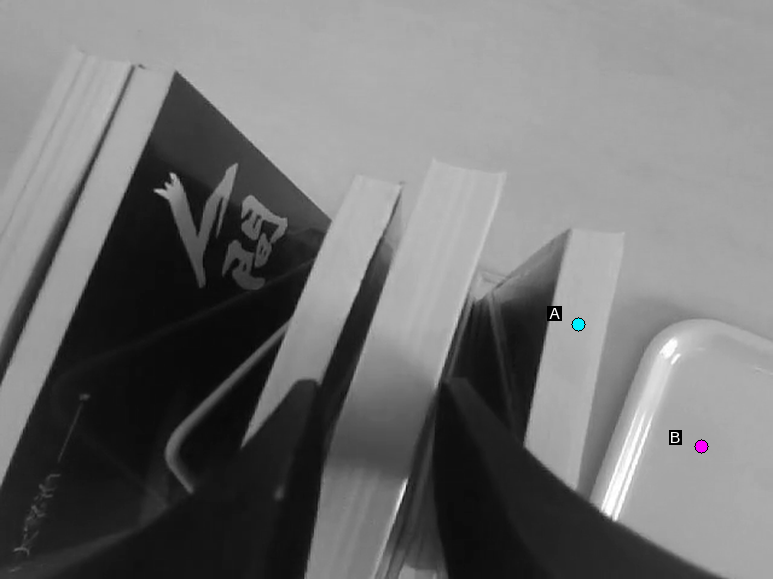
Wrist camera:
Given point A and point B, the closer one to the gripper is point A.
